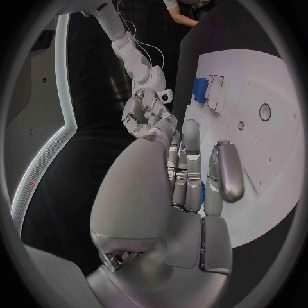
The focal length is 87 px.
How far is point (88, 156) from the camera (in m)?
0.91
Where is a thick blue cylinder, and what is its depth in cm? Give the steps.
Pixel: (200, 88)
Edges: (199, 102), (203, 78)
Size in pixels = sqrt((203 - 199)^2 + (102 - 78)^2) = 24 px
Real size ≈ 6.0 cm
Distance from the camera = focal length * real size / size in pixels = 87 * 6.0 / 24 = 21.8 cm
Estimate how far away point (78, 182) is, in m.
0.70
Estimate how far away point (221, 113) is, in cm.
16.1
